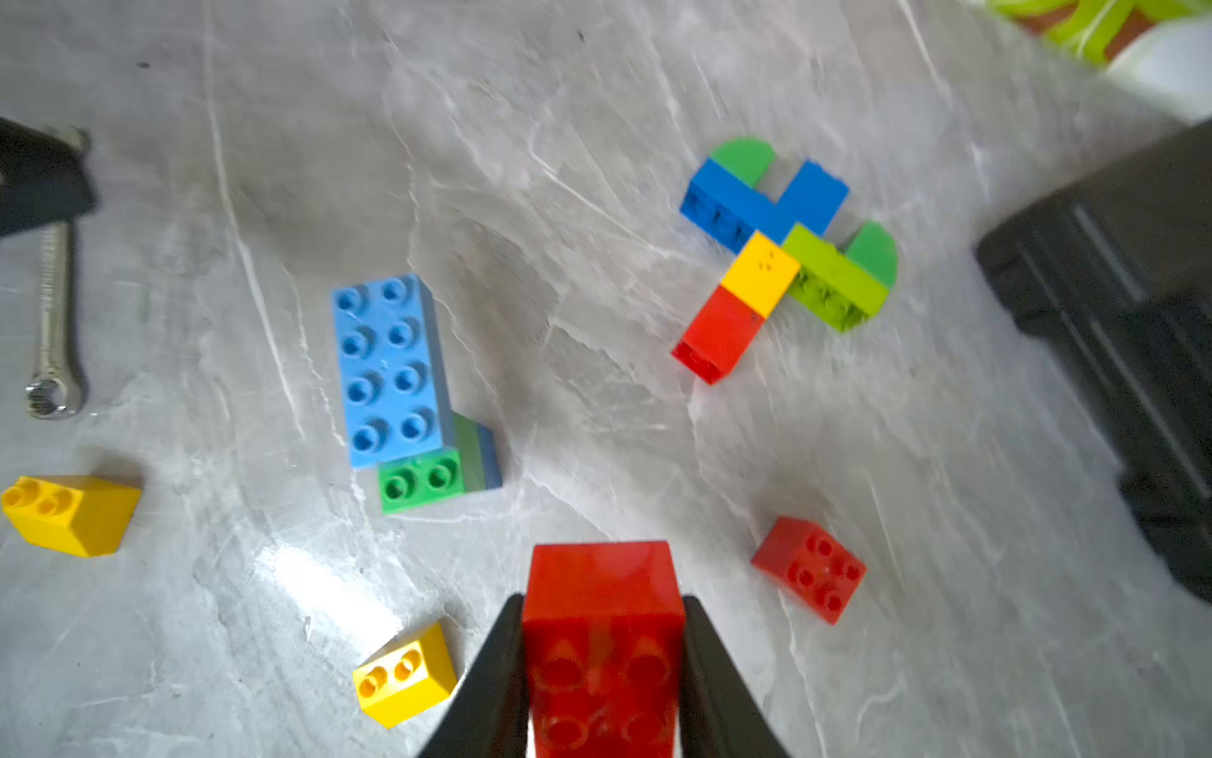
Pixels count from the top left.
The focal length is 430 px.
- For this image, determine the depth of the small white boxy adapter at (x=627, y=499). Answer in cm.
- Not in this picture
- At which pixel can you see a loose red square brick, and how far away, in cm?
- (x=808, y=567), 20.1 cm
